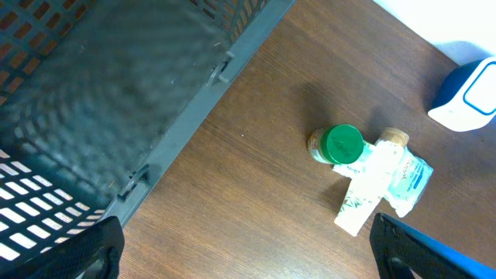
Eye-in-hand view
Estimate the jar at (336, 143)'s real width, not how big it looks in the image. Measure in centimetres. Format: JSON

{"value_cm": 6.1}

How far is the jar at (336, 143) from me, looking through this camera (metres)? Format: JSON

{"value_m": 0.405}

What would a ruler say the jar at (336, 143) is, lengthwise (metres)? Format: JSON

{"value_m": 0.095}

